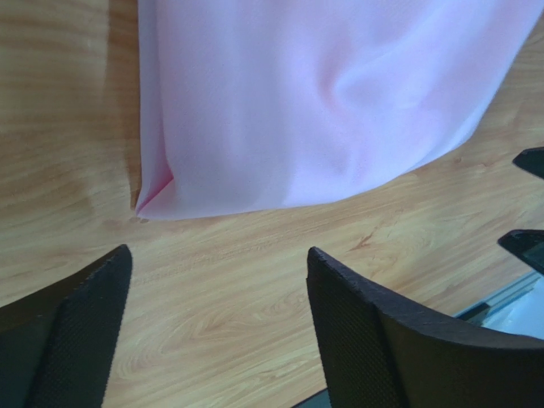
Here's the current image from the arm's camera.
<question>Compute the distance along the gripper's forward axis from the finger tips to the pink fabric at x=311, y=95. Reply in plain English.</question>
<answer>To be level with the pink fabric, the gripper must still advance 5.5 centimetres.</answer>
<question>If the gripper were to line up with the pink fabric, would it shift left or right? Reply in plain English.</question>
<answer>Relative to the end effector, the pink fabric falls on the right.</answer>
